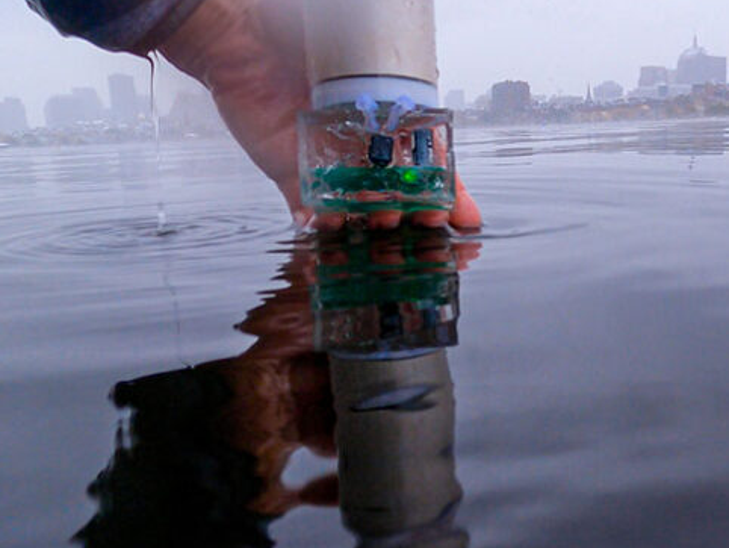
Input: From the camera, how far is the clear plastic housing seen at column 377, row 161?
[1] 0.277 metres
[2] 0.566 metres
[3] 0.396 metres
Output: 3
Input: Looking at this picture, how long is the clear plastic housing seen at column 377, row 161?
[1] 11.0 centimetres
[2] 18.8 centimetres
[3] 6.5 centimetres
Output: 3
